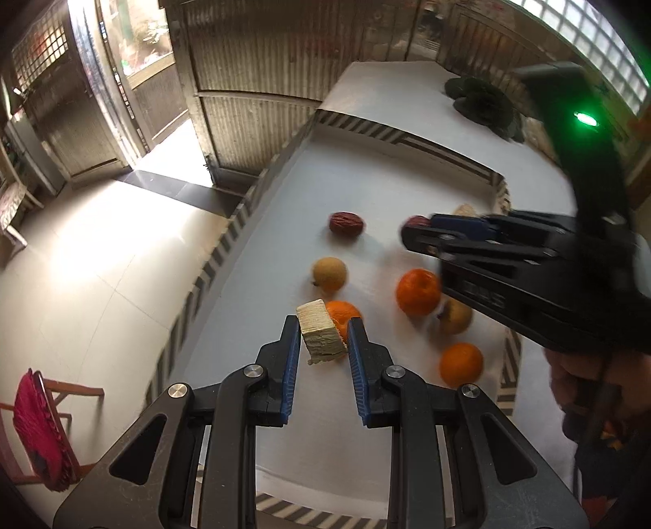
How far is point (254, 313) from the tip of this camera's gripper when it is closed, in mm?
61

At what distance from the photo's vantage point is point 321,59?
536 millimetres

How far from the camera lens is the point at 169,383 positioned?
0.128m

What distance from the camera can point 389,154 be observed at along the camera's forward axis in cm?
25.0

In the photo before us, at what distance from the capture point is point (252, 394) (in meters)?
0.071

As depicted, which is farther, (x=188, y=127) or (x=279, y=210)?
(x=188, y=127)

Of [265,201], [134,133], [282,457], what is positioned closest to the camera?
[282,457]

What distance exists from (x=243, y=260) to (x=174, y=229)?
46.72 inches

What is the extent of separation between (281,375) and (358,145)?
24.8 cm

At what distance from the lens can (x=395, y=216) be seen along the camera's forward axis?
0.710 ft

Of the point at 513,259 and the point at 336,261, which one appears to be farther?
the point at 336,261

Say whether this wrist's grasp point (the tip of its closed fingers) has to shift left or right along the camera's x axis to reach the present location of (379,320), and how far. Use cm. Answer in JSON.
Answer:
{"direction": "right", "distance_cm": 4.1}

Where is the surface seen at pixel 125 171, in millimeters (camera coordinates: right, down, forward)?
(-1418, -677, 1301)

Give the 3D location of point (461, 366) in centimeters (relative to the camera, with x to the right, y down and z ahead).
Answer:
(8.9, 6.4, 13.4)

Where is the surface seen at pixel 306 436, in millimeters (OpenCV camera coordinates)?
(-11, 111, 135)

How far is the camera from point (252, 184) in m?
1.170

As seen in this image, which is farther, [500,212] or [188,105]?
[188,105]

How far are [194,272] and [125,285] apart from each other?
40.8 centimetres

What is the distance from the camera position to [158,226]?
3.692 ft

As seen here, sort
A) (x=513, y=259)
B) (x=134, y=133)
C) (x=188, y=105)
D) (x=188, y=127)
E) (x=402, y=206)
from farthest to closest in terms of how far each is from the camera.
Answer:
(x=188, y=127) > (x=134, y=133) > (x=188, y=105) > (x=402, y=206) > (x=513, y=259)

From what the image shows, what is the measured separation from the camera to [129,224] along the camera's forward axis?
1.114m

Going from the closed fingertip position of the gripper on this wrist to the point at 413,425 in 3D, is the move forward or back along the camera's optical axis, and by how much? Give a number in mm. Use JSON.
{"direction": "back", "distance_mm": 76}

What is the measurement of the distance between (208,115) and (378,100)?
0.858m

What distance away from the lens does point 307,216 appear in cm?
20.9

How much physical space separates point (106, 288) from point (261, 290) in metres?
1.316

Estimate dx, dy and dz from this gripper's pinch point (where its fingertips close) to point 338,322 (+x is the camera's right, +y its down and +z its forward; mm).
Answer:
(10, -1, 16)

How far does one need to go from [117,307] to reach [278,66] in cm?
122.8
